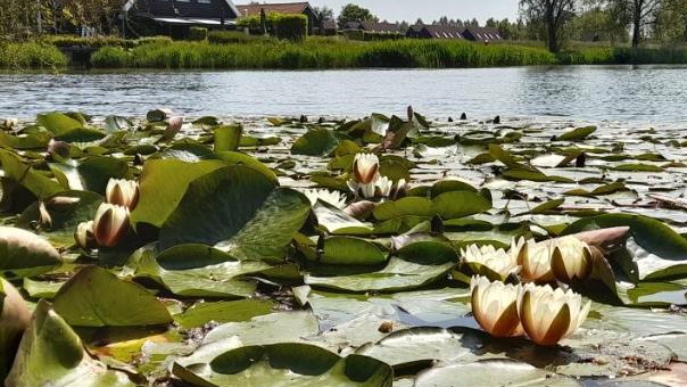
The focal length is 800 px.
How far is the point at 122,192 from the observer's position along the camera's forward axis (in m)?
2.01

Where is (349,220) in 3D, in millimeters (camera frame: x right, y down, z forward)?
(21, 73, 2179)

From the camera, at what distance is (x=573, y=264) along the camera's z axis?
154 centimetres

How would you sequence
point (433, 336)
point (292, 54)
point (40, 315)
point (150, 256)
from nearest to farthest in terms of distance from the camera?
point (40, 315), point (433, 336), point (150, 256), point (292, 54)

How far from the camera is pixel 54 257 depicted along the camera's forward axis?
5.45ft

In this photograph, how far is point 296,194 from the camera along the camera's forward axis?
6.22 ft

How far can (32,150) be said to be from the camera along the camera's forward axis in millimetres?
3950

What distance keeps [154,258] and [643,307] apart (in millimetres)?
1017

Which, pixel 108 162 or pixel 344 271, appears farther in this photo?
pixel 108 162

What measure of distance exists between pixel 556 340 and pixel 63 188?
64.1 inches

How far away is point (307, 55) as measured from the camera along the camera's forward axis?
2313 centimetres

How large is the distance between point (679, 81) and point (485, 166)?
14.4m

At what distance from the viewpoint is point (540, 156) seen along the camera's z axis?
12.9ft

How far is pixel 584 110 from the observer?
8.21 meters

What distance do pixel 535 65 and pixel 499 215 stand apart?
95.0 feet

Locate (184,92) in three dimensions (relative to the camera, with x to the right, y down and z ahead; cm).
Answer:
(-224, -144, 1175)

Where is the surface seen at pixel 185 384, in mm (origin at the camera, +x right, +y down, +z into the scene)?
(-214, 262, 1125)

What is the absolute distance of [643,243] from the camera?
1.87 metres

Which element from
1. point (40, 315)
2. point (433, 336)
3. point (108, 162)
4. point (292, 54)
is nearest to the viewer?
point (40, 315)

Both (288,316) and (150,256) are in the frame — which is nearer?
(288,316)

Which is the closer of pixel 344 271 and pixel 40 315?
pixel 40 315

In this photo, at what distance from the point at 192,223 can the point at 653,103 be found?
886cm

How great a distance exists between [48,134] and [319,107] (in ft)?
16.1
